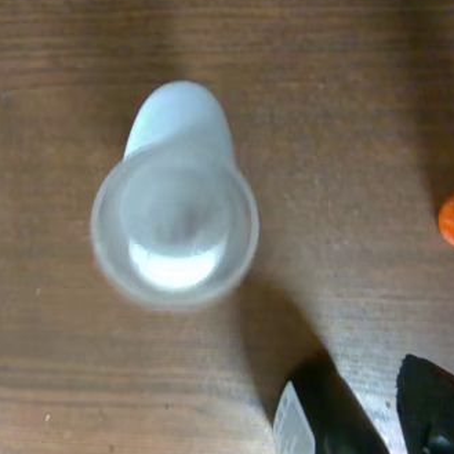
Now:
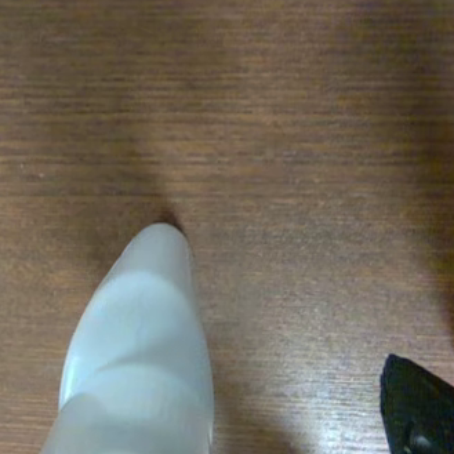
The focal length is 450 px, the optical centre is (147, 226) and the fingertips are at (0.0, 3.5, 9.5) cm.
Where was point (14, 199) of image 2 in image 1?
[57, 89]
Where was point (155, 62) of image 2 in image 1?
out of view
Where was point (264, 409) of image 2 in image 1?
[272, 271]
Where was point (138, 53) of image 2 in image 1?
out of view
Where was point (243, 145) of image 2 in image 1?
[254, 36]
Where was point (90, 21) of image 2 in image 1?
out of view
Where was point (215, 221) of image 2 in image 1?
[230, 104]
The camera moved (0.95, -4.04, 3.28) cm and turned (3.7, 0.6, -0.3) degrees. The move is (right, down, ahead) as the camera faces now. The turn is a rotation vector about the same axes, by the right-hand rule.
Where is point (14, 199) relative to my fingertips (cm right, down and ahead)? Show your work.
Same point in image 1: (57, 89)
Lens distortion: small
Without the rotation = (57, 89) rotated by (-3.7, -0.6, 0.3) degrees = (54, 119)
Disparity in y = 119 − 199 = -80 px
Pixels from centre = 119 − 226 = -107 px
Depth = (focal length × move down − pixels from centre × move ahead) / disparity = (450 × (-4.04) − (-107) × 3.28) / (-80) = (-1818 − (-350.96)) / (-80) = -1467.04 / (-80) = 18.3 cm
Right of the camera = (x − centre x) × depth / focal length = (14 − 147) × 18.3 / 450 = -5.4 cm
Down from the camera = (y − centre y) × depth / focal length = (199 − 226) × 18.3 / 450 = -1.1 cm
From the fingertips = (right, down, depth) − fingertips = (-5.4, -1.1, 18.3) − (0.0, 3.5, 9.5) = (-5.4, -4.6, 8.8) cm
Is that point where the fingertips would close? no
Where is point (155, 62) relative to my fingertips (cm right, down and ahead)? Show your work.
Same point in image 1: out of view, so can't triangulate
Depth by eye ≈ 17.1 cm
Right of the camera = (x − centre x) × depth / focal length = (155 − 147) × 17.1 / 450 = 0.3 cm
Down from the camera = (y − centre y) × depth / focal length = (62 − 226) × 17.1 / 450 = -6.2 cm
From the fingertips = (right, down, depth) − fingertips = (0.3, -6.2, 17.1) − (0.0, 3.5, 9.5) = (0.3, -9.7, 7.6) cm
Is that point where the fingertips would close? no
